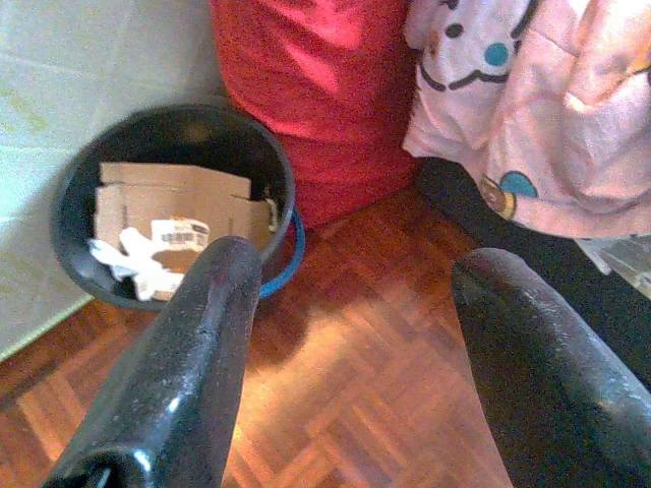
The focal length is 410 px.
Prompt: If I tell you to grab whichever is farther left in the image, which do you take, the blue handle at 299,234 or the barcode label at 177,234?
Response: The barcode label

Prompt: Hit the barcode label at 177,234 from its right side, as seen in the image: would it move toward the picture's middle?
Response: No

